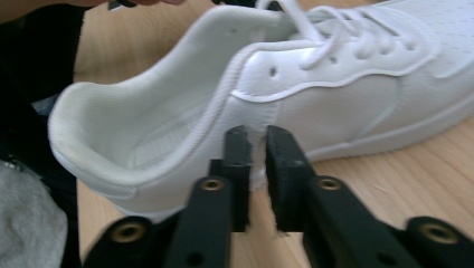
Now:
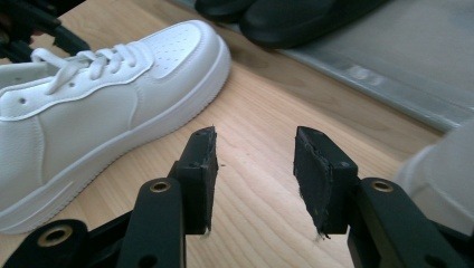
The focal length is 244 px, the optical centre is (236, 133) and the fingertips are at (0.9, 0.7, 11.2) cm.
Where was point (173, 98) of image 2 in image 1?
[432, 112]
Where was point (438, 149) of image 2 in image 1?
out of view
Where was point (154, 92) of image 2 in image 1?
[421, 97]
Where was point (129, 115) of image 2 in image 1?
[367, 123]
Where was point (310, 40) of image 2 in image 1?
out of view
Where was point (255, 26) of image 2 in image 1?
out of view
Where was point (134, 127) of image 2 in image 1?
[356, 140]
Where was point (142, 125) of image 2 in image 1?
[367, 140]
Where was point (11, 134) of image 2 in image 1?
[235, 120]
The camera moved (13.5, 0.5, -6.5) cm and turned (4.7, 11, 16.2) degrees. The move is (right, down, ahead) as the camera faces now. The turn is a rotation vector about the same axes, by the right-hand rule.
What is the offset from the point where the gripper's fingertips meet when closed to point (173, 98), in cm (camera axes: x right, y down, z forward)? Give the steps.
In image 1: (432, 112)
Lens distortion: small
Without the rotation = (432, 112) rotated by (-4.7, -11, -16.2) degrees = (355, 92)
Parallax in x = 355 - 173 = 182 px
Pixels from centre = 355 - 236 = 119 px
Depth = (focal length * move right - pixels from centre * move ahead) / parallax = (244 * 13.5 - 119 * (-6.5)) / 182 = (3294 - (-773.5)) / 182 = 4067.5 / 182 = 22.3 cm
Right of the camera = (x - centre x) * depth / focal length = (173 - 236) * 22.3 / 244 = -5.8 cm
Down from the camera = (y - centre y) * depth / focal length = (98 - 133) * 22.3 / 244 = -3.2 cm
From the fingertips = (right, down, depth) - fingertips = (-5.8, -3.2, 22.3) - (0.9, 0.7, 11.2) = (-6.7, -3.9, 11.1) cm
Would the fingertips close on that exact spot? no
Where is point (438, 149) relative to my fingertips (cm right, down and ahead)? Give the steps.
In image 1: out of view, so can't triangulate
Depth ~ 11.9 cm
Right of the camera = (x - centre x) * depth / focal length = (438 - 236) * 11.9 / 244 = 9.9 cm
Down from the camera = (y - centre y) * depth / focal length = (149 - 133) * 11.9 / 244 = 0.8 cm
From the fingertips = (right, down, depth) - fingertips = (9.9, 0.8, 11.9) - (0.9, 0.7, 11.2) = (9.0, 0.1, 0.7) cm
Would the fingertips close on that exact spot? no
